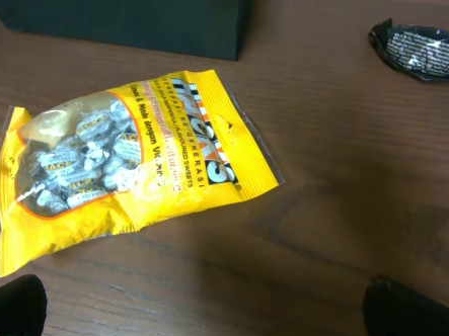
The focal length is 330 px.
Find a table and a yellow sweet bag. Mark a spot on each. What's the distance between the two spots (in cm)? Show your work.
Table: pixel (339, 233), depth ≈ 20.1 cm
Yellow sweet bag: pixel (124, 161), depth ≈ 18.9 cm
Gap across the image ≈ 13.5 cm
Depth gap = 20.1 − 18.9 = 1.2 cm
Straight-line distance = √(gap across the image² + depth gap²) = √(13.5² + 1.2²) = 13.6 cm
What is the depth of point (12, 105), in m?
0.252
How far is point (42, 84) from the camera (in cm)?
25.8
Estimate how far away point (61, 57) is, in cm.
26.7
